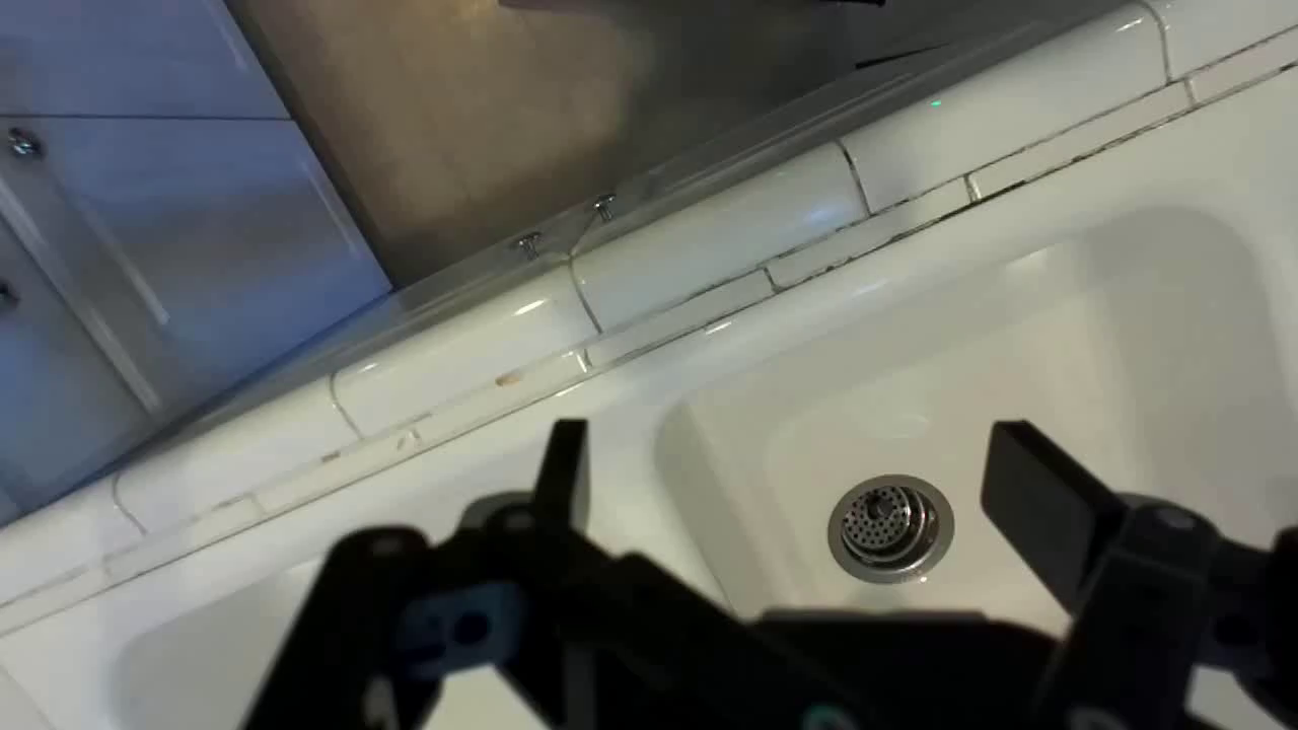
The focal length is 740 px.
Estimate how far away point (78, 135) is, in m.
0.583
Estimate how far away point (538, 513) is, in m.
0.119
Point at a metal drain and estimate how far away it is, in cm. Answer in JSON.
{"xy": [894, 518], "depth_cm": 68.0}
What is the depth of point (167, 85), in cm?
73.3
